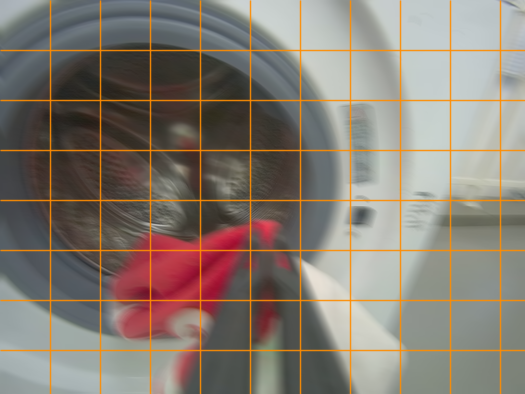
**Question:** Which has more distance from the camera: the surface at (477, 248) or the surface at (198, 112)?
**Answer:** surface at (477, 248)

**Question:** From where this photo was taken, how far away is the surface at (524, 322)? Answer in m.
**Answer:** 0.779

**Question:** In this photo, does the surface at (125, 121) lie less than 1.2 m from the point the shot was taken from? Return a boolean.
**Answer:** true

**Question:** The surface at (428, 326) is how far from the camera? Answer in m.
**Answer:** 0.743

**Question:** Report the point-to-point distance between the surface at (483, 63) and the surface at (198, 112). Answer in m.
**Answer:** 0.424

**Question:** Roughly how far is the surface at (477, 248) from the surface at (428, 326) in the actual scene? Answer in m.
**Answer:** 0.665

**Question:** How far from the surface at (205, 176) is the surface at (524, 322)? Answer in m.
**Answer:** 1.048

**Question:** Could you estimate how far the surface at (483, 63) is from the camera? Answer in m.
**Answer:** 0.233

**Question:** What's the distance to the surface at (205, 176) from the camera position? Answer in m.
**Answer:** 0.582

